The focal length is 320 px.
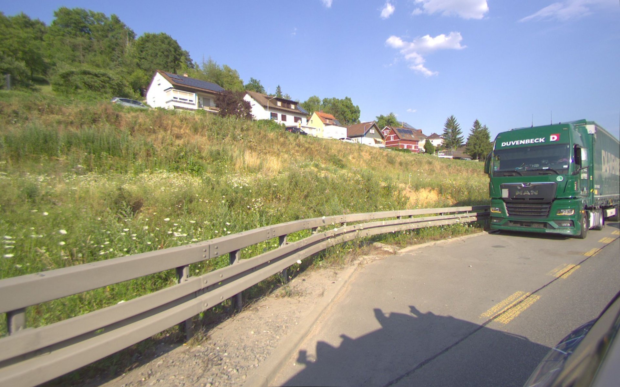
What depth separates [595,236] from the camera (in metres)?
10.4

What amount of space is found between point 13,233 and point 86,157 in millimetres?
12685

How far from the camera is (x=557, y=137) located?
10.2m

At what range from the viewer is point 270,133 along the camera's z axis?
3260 cm

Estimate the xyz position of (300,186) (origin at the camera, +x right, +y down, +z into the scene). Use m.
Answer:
(-0.19, -0.11, 11.30)

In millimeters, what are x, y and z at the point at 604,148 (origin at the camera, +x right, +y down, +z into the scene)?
(11387, -1511, 12220)

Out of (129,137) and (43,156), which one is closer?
(43,156)

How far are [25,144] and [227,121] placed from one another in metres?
15.5

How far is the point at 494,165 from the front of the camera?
37.6 feet

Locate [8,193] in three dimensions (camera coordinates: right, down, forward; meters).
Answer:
(-6.02, 0.07, 6.49)

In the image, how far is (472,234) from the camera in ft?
34.7

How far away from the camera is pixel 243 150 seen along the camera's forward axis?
24.9 meters

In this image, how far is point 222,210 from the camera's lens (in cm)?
747

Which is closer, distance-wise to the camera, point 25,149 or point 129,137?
point 25,149

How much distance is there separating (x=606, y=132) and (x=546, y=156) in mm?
3099

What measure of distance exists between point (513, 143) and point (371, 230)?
6.86 m

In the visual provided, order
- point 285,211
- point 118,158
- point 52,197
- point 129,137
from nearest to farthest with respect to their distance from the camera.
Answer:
point 52,197, point 285,211, point 118,158, point 129,137

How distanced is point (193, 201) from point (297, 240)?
3.10m

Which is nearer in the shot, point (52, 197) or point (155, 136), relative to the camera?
point (52, 197)

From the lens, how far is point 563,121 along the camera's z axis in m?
10.3

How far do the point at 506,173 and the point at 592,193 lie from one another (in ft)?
9.96

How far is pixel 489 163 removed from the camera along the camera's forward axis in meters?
11.7

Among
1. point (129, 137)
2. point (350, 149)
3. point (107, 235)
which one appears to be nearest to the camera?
point (107, 235)
